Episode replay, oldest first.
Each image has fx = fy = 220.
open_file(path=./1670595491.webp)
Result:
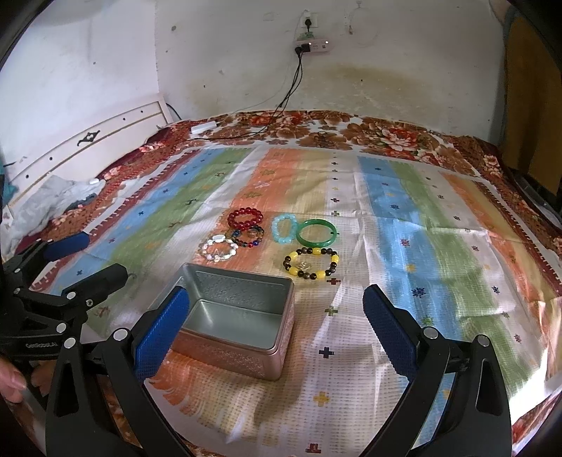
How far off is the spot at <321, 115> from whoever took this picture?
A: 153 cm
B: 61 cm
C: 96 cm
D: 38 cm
C: 96 cm

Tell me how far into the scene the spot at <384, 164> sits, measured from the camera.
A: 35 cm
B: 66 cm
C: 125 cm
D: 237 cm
B: 66 cm

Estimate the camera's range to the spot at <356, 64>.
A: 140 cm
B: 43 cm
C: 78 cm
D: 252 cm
C: 78 cm

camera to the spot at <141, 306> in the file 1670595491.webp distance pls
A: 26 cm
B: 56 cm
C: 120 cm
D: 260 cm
A: 26 cm

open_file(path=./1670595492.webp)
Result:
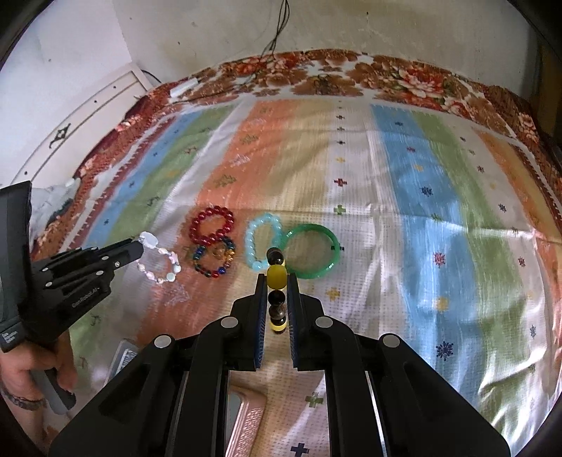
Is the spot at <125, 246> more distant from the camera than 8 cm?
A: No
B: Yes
B: Yes

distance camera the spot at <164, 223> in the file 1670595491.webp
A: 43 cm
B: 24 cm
A: 43 cm

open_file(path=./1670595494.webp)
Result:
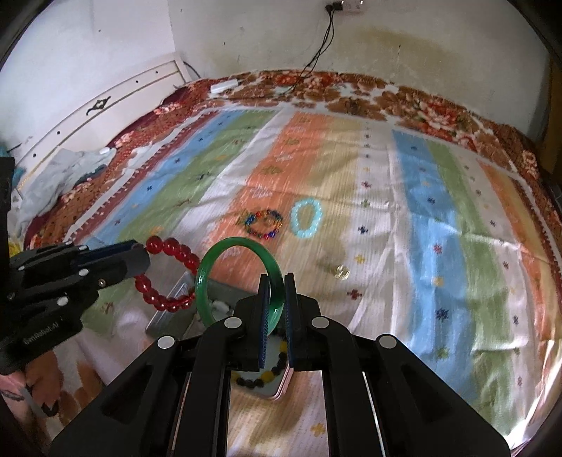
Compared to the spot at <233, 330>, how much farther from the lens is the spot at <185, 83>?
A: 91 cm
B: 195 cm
A: 91 cm

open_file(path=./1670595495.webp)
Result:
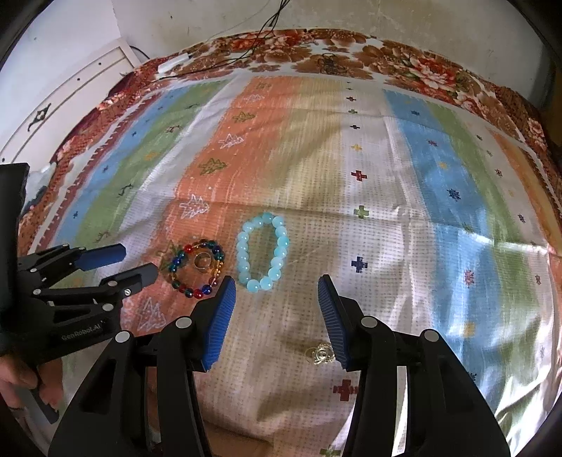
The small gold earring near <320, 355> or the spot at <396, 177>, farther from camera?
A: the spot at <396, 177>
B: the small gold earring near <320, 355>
A: the spot at <396, 177>

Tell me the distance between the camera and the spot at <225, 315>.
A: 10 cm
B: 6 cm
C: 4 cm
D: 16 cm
A: 10 cm

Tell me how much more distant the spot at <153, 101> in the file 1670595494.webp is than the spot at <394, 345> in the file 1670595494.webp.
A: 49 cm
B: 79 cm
B: 79 cm

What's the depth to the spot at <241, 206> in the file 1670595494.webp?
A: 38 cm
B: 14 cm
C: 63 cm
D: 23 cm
A: 38 cm

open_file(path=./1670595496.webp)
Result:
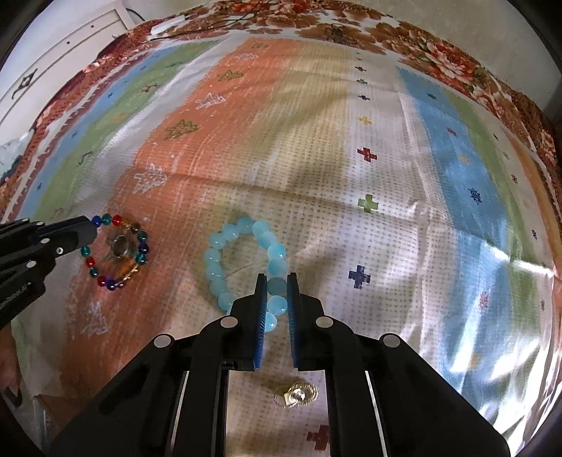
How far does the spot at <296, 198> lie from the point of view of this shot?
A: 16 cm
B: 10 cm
A: 16 cm

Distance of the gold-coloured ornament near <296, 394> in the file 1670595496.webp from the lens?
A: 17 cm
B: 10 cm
B: 10 cm

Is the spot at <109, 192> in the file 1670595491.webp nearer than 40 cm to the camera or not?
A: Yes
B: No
B: No

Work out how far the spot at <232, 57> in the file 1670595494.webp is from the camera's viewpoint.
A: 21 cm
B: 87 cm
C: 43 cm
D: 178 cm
B: 87 cm

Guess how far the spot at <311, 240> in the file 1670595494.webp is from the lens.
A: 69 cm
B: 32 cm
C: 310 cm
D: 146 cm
B: 32 cm

